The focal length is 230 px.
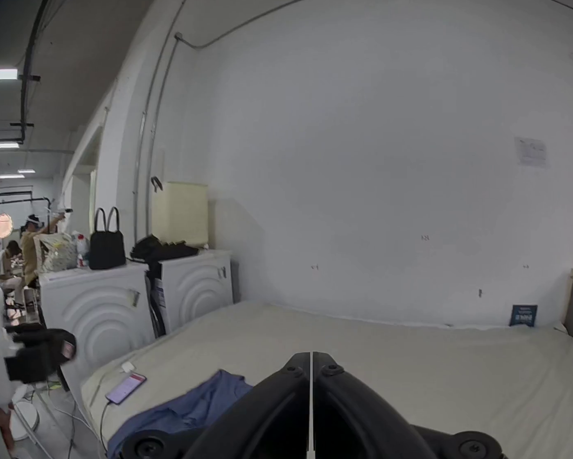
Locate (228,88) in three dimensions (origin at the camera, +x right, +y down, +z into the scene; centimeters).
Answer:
(-55.7, -130.0, 187.3)

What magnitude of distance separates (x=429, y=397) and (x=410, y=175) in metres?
1.059

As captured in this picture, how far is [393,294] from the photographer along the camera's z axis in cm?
115.8

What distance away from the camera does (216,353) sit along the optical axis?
822mm

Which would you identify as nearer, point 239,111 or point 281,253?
point 281,253

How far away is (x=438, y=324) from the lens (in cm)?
97.3

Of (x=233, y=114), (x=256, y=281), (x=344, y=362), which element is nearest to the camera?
(x=344, y=362)

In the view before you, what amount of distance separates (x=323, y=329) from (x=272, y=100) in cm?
158.9

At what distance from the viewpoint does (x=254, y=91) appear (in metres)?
1.699

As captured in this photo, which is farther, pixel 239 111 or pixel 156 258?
pixel 239 111

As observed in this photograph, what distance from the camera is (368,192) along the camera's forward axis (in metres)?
1.244

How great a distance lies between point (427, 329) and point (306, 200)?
1013mm

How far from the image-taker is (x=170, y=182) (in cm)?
143.9

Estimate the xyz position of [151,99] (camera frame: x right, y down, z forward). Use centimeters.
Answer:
(-130.9, -126.8, 179.8)

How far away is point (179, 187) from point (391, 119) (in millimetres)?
1409

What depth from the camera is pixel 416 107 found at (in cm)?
108.5

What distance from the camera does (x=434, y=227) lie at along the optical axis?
3.455ft

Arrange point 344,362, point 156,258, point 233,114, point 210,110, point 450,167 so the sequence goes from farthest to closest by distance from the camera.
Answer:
point 210,110
point 233,114
point 156,258
point 450,167
point 344,362

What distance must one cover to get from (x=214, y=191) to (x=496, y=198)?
1.971 m

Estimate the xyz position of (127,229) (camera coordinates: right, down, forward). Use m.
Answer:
(-1.376, -0.037, 1.731)

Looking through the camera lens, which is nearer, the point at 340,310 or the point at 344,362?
the point at 344,362

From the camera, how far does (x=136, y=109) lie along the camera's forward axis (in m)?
1.696

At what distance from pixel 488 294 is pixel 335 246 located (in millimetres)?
933
